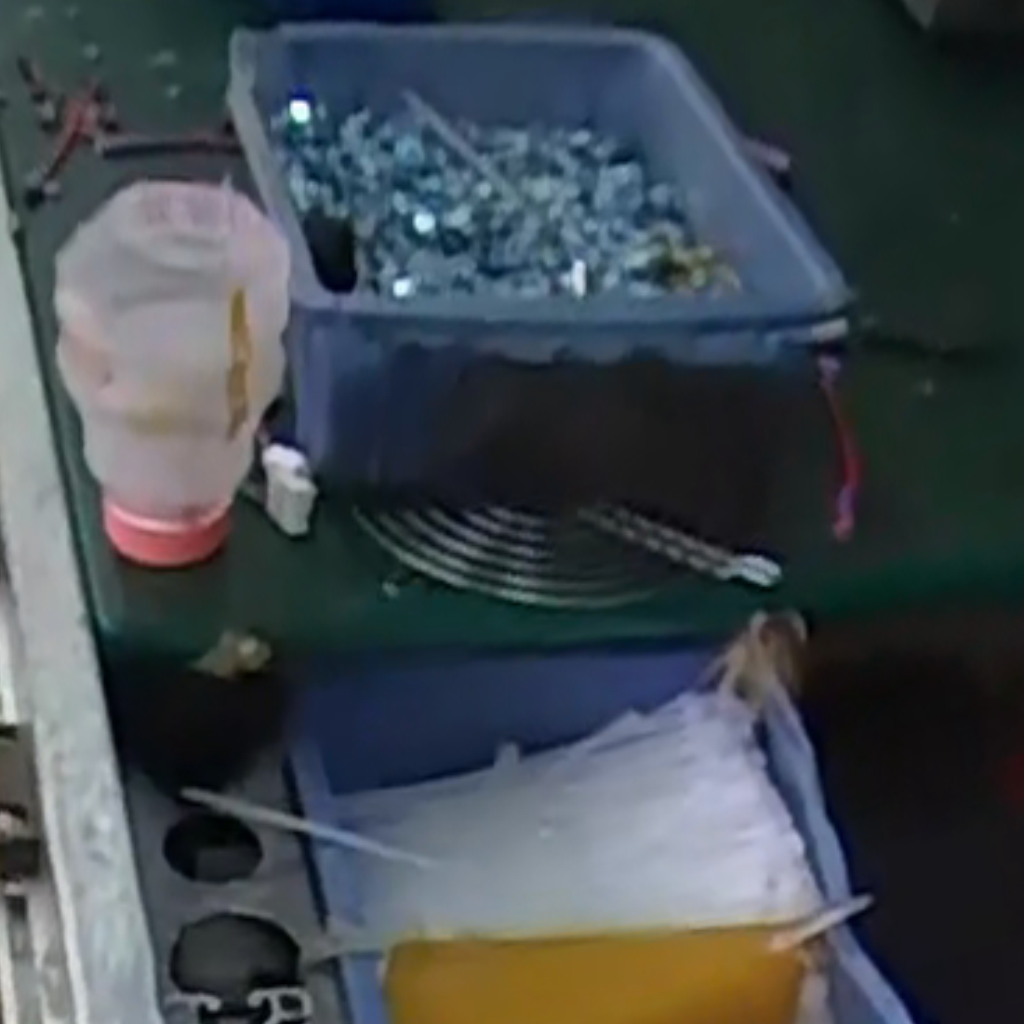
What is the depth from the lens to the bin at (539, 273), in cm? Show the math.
Opposite edges: (291, 293), (853, 293)
Physical size parallel to the image plane: about 20.7 cm
Apparent size = 853 - 291 = 562 px
Focal length: about 2050 px
Distance from the camera = focal length * physical size / apparent size = 2050 * 20.7 / 562 = 75.5 cm
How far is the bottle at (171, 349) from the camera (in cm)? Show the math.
Opposite edges: (172, 179), (150, 566)
Physical size parallel to the image plane: about 11.8 cm
Apparent size = sqrt((172 - 150)^2 + (566 - 179)^2) = 388 px
Distance from the camera = focal length * physical size / apparent size = 2050 * 11.8 / 388 = 62.3 cm
